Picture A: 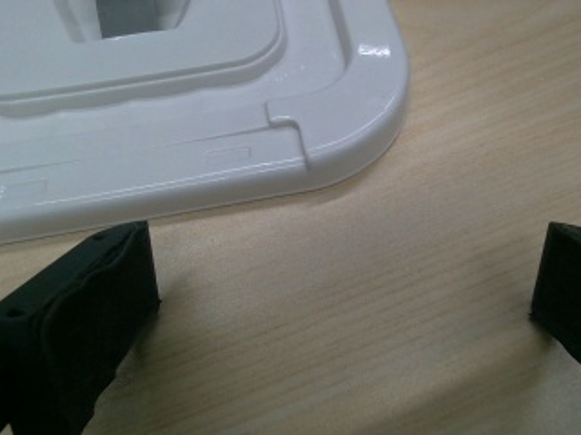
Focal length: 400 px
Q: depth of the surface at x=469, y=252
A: 10.3 cm
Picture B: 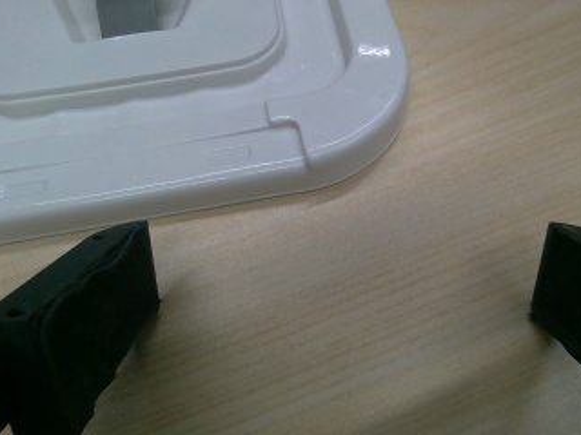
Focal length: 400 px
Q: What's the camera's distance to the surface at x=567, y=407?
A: 8.6 cm
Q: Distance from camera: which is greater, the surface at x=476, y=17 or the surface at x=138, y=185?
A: the surface at x=476, y=17
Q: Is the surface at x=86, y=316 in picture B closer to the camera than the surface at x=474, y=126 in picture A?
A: yes
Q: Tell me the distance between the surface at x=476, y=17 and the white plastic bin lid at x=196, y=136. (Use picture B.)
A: 11.2 cm
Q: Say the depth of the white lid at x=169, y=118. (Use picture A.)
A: 11.8 cm
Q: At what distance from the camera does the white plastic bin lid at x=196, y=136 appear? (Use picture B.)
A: 11.2 cm
